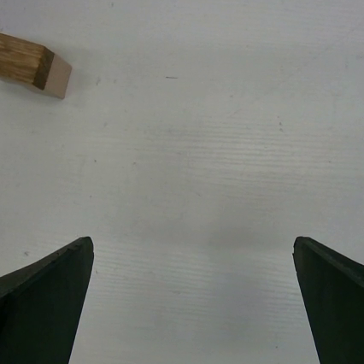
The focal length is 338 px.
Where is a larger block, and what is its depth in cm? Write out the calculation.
Location: (17, 62)
Edges: (12, 80), (26, 40)
Apparent size = √((26 - 12)² + (80 - 40)²) = 42 px
True size ≈ 3.1 cm
Depth = focal length · true size / apparent size = 338 · 3.1 / 42 = 24.9 cm
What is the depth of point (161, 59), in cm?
27.0
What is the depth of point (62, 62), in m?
0.266
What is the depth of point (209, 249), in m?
0.263
